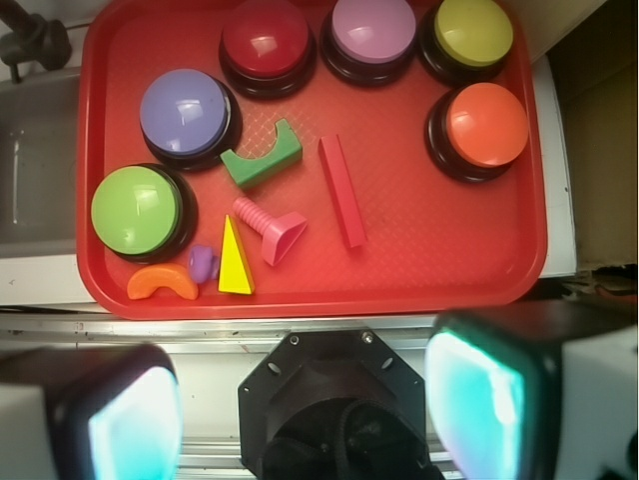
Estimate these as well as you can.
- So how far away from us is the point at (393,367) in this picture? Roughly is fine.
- 26 cm
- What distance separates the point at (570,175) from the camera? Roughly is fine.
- 30 cm
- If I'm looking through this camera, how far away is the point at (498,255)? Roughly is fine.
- 29 cm
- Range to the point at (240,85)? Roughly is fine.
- 29 cm
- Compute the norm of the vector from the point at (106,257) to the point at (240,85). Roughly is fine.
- 20 cm
